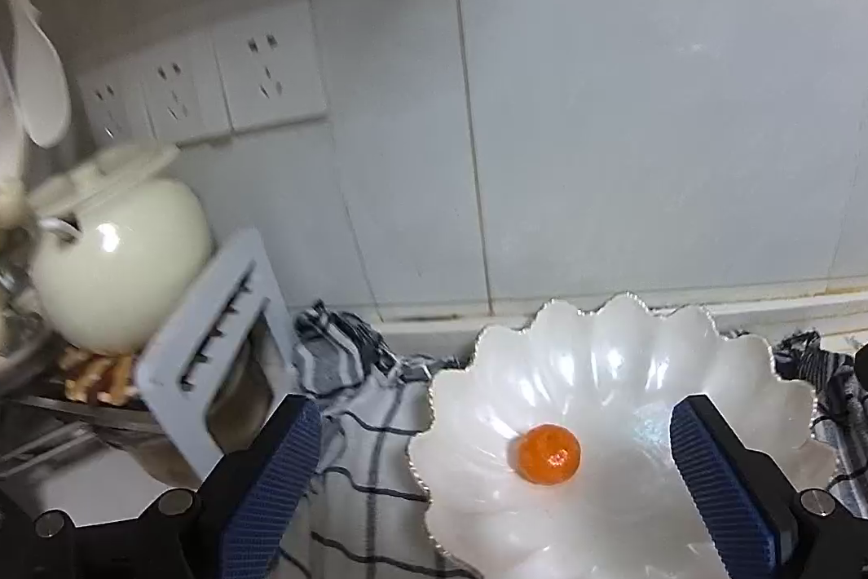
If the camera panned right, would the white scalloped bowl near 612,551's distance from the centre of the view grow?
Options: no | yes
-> no
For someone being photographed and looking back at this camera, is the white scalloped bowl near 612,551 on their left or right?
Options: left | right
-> left
